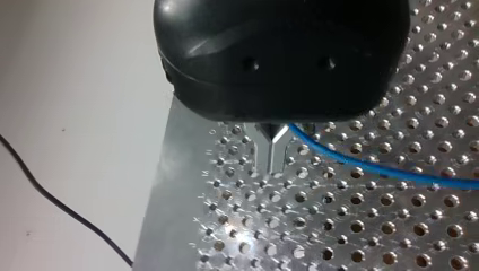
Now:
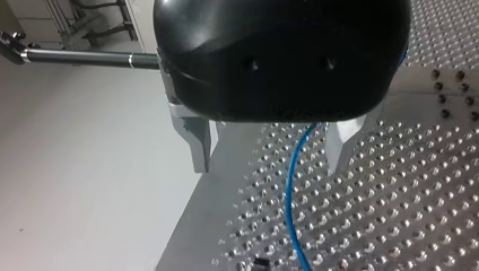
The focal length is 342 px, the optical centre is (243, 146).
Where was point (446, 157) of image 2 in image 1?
out of view
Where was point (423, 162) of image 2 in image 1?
out of view
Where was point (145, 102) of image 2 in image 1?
out of view
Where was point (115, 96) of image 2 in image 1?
out of view
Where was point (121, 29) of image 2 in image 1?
out of view
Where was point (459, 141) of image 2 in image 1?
out of view
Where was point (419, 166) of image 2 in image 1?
out of view
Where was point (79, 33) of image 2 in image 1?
out of view
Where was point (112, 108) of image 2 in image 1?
out of view
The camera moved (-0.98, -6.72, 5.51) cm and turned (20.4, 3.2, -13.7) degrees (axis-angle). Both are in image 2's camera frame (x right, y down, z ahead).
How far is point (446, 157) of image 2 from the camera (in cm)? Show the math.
Same point in image 1: out of view, so can't triangulate
Depth by eye ≈ 35.5 cm
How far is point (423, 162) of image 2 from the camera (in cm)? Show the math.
Same point in image 1: out of view, so can't triangulate
Depth by eye ≈ 35.5 cm
